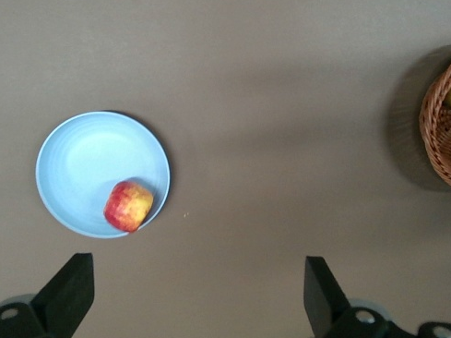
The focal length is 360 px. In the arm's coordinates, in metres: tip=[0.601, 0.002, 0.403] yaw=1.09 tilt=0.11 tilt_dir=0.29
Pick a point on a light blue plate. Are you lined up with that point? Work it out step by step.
Light blue plate: at (82, 160)
Spot straight below the gripper: (196, 138)
Gap right in the image: about -0.177 m
Gap up in the image: about -0.027 m
Image right, in the arm's axes = (cos(yaw), sin(yaw)) = (cos(1.09), sin(1.09)) = (0.462, 0.887)
Image up, in the arm's axes = (-sin(yaw), cos(yaw)) = (-0.887, 0.462)
Move = gap right * image right + gap up * image up = -0.177 * (0.462, 0.887) + (-0.027) * (-0.887, 0.462) = (-0.058, -0.169) m
New position = tip + move = (0.601, 0.002) + (-0.058, -0.169) = (0.543, -0.167) m
Length of the move = sqrt((-0.058)^2 + (-0.169)^2) = 0.179 m
Lined up (within 0.02 m)? 0.179 >= 0.02, so no
